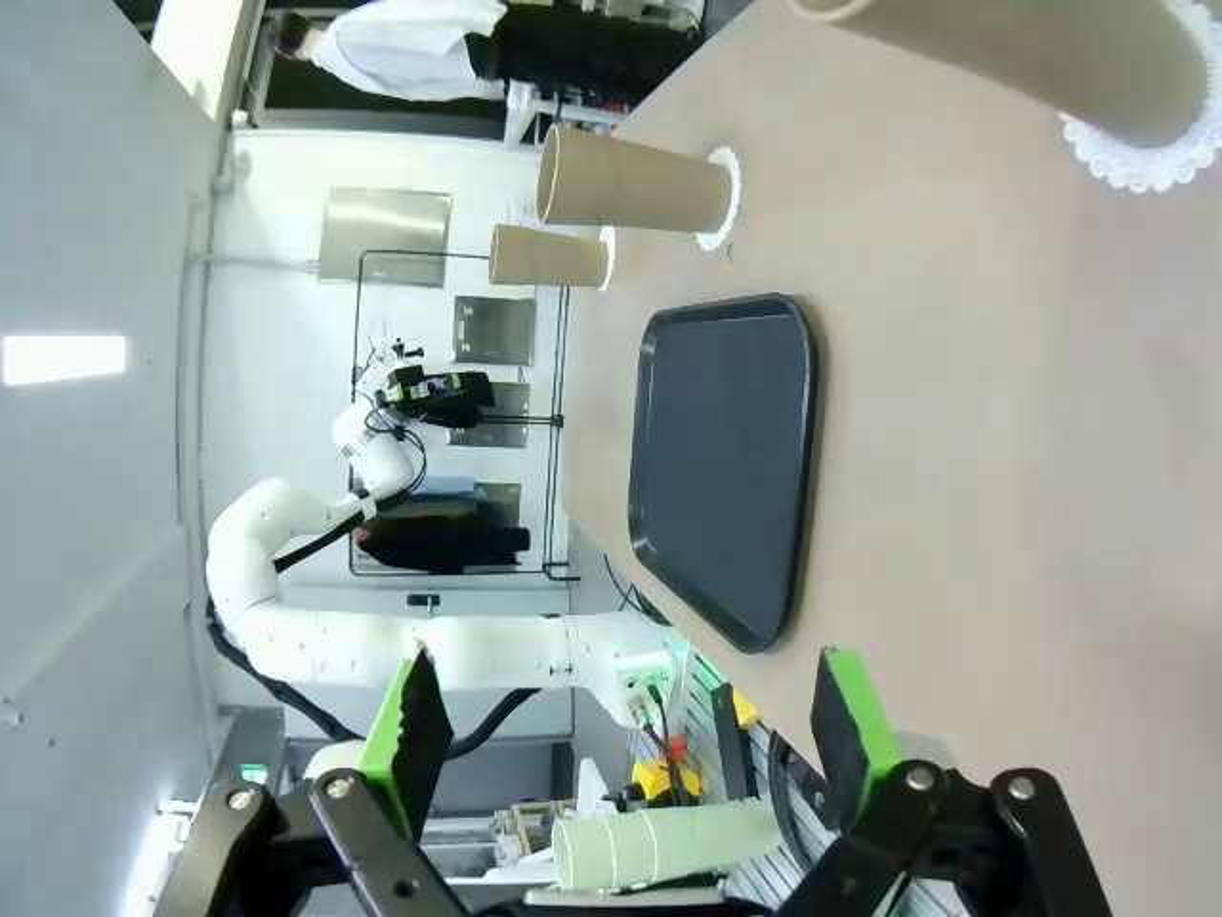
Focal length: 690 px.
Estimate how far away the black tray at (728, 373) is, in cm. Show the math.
Actual size ≈ 26.1 cm
Edges: (710, 622), (734, 300)
Size in pixels = √((734 - 710)² + (622 - 300)²) = 323 px
Distance from the camera = focal length × actual size / size in pixels = 690 × 26.1 / 323 = 55.8 cm
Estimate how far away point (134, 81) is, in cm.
224.4
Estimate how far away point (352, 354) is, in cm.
394.3
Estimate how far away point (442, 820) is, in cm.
454.0
